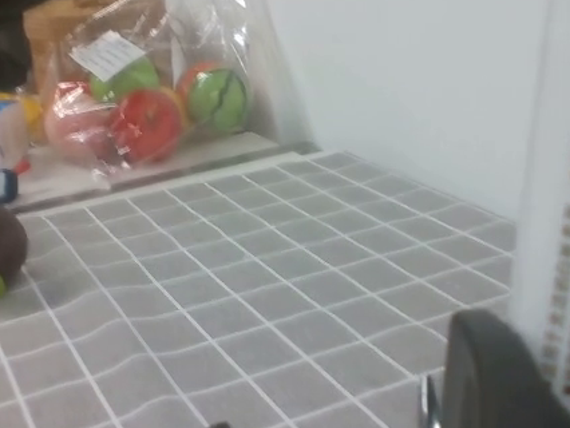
Q: camera distance: the point at column 218, row 280 less than the point at column 190, row 70?
A: yes
Q: If you stretched a string from the point at column 190, row 70 straight to the point at column 228, row 256, how long would it be? I need it in inches.
A: 18.5
Q: For this image, determine the depth of the point at column 228, row 256. I need it in inches.
A: 25.2
Q: How far apart are the point at column 218, row 280 and the point at column 232, row 67 in real space, point to point? I need it in inches.
A: 20.8
Q: Give me the depth of the point at column 190, row 182. I need it in inches.
A: 33.0
Q: Where along the depth axis is the point at column 220, row 38, counting from the camera? I need it in inches.
A: 42.8
Q: Give an estimate of the distance between the point at column 122, row 270 and the point at column 190, row 182. I need it in inches.
A: 9.2
Q: How far is the point at column 122, row 270 from where the picture was taken? I need it in inches.
A: 24.4
